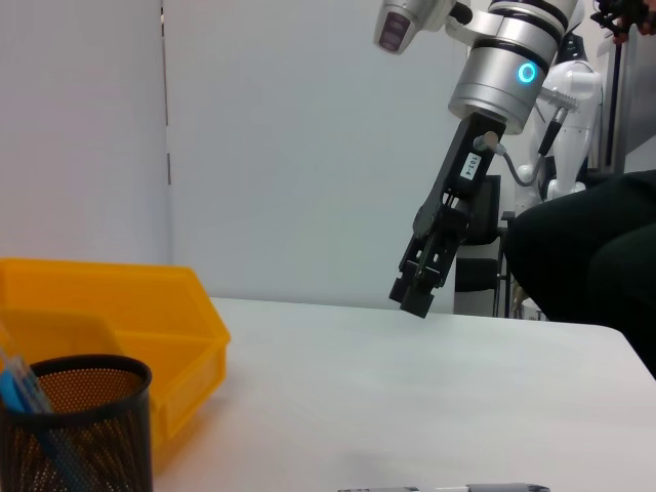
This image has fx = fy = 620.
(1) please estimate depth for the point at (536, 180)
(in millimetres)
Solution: 2217mm.
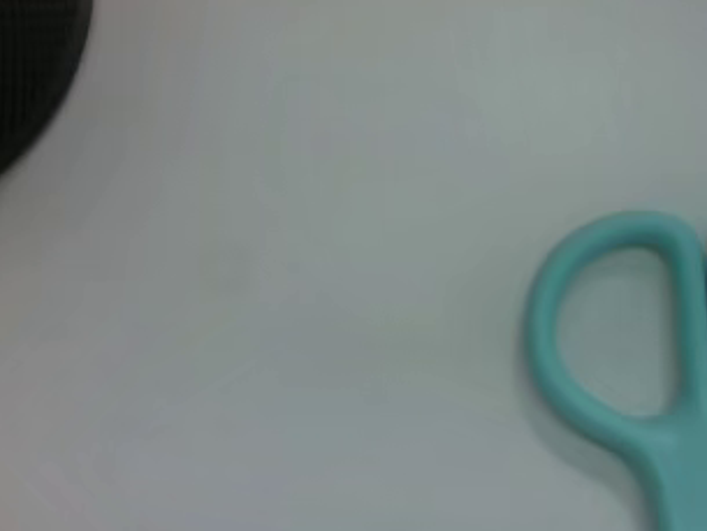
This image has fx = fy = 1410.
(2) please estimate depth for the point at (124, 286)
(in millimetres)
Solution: 214mm.
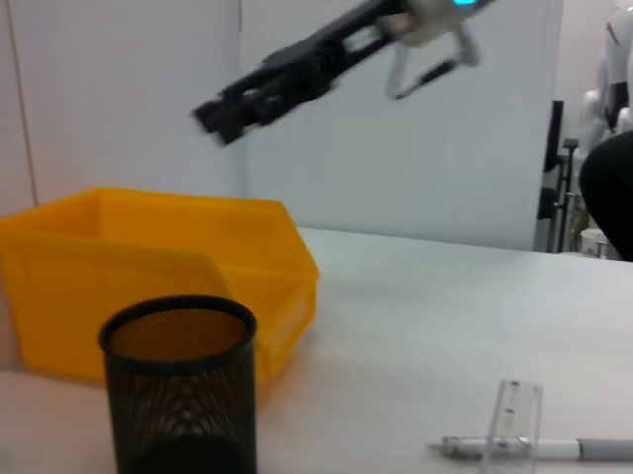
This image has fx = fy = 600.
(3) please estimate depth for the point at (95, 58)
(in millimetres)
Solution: 548mm.
